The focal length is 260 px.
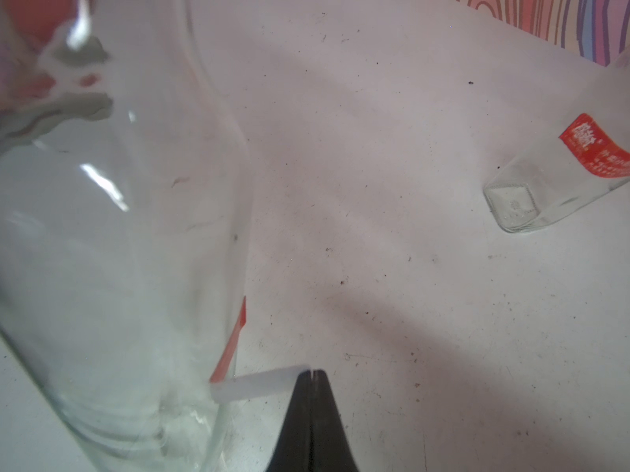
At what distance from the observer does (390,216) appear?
25.8cm

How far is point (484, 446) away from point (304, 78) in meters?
0.379

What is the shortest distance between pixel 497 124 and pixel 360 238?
225 millimetres

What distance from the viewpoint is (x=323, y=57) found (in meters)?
0.349

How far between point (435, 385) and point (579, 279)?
16.9cm

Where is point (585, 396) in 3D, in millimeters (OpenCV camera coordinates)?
(208, 115, 204)

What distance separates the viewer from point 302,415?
7.3 cm

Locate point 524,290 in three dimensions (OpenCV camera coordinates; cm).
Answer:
(18.6, 4.5, 23.5)

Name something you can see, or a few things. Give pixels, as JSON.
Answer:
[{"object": "bottle", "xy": [93, 266]}, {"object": "red label", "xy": [232, 343]}]

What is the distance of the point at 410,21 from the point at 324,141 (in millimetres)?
258

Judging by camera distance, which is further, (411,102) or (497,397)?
(411,102)

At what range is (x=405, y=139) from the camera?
298 millimetres

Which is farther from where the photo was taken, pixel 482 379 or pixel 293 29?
pixel 293 29

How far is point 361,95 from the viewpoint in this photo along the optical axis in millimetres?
324

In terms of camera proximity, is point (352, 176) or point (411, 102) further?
point (411, 102)

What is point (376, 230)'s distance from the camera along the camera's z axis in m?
0.252

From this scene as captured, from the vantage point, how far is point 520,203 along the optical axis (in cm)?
26.9

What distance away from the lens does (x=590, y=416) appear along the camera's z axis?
199 millimetres
